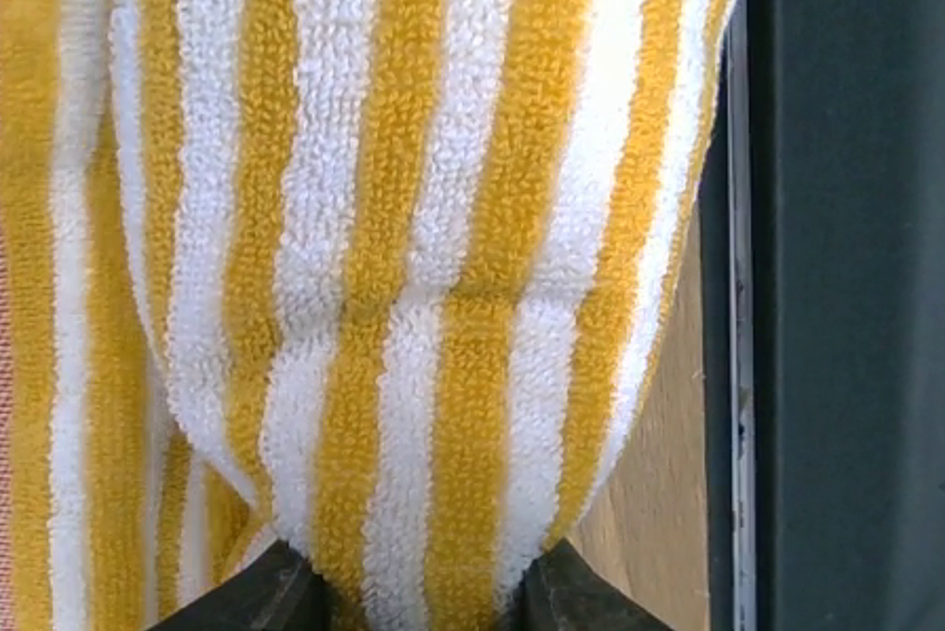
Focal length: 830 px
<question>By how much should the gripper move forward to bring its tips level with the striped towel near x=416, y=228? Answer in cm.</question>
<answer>0.6 cm</answer>
